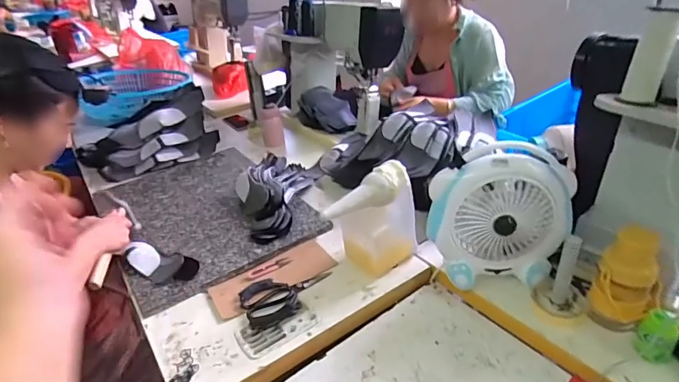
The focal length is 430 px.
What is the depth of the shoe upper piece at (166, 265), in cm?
92.7
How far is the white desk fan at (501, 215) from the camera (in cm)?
77.4
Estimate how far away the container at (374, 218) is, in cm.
86.8
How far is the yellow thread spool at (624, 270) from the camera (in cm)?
69.4
